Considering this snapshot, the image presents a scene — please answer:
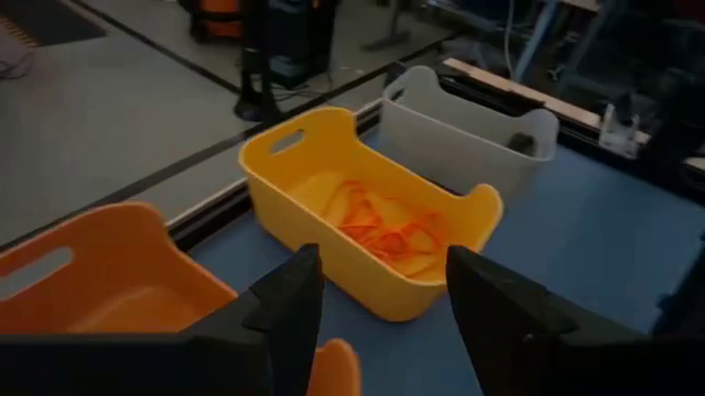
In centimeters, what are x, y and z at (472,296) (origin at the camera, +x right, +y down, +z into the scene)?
(2.9, 2.4, 8.8)

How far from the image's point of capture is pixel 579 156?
54.3 centimetres

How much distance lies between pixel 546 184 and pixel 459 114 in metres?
0.149

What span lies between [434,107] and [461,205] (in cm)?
22.4

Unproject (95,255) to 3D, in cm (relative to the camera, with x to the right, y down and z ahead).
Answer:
(-17.6, 3.7, 23.9)

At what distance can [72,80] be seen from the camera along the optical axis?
2.013 m

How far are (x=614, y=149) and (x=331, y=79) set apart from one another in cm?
218.1

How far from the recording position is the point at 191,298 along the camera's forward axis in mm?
266

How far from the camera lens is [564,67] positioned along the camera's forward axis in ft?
8.282

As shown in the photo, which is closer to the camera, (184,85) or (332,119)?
(332,119)

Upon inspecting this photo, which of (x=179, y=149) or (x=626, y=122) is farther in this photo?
(x=179, y=149)

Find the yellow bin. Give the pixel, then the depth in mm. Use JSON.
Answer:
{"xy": [369, 232], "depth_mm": 342}

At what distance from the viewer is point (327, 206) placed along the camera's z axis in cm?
37.2

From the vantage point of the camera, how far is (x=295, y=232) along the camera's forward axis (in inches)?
11.62

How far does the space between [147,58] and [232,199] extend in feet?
8.300

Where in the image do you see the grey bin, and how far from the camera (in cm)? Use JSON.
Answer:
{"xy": [468, 136], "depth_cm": 37.3}

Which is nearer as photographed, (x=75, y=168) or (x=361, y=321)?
(x=361, y=321)

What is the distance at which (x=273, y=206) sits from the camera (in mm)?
292

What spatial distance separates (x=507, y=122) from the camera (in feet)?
1.552
